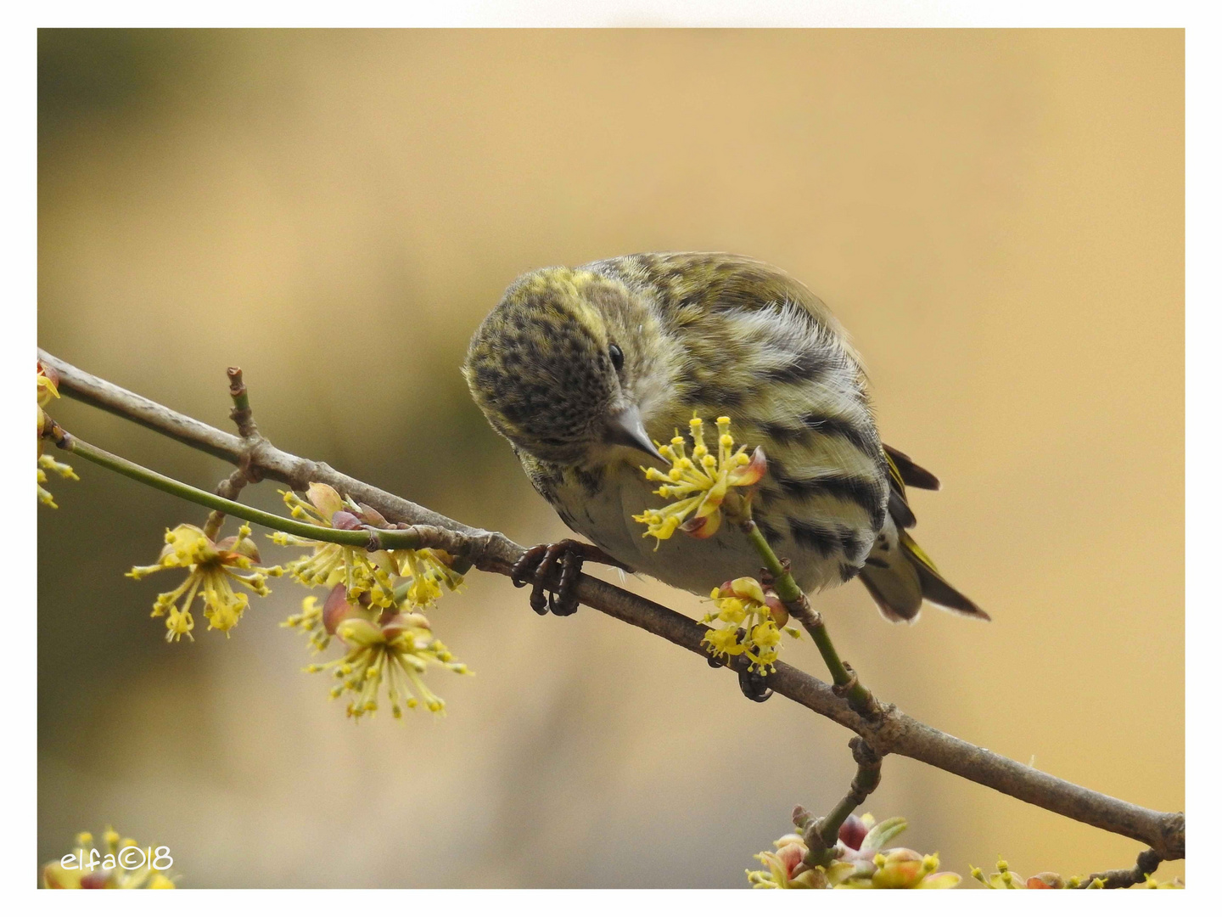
Distance of the tree branch seen at <663, 624> from the lens?
26.7 centimeters

quick check: the thin green twig seen at <232, 505> or the bird closer to cam?
The thin green twig

Width of the tree branch seen at <663, 624> please.
0.4 centimeters

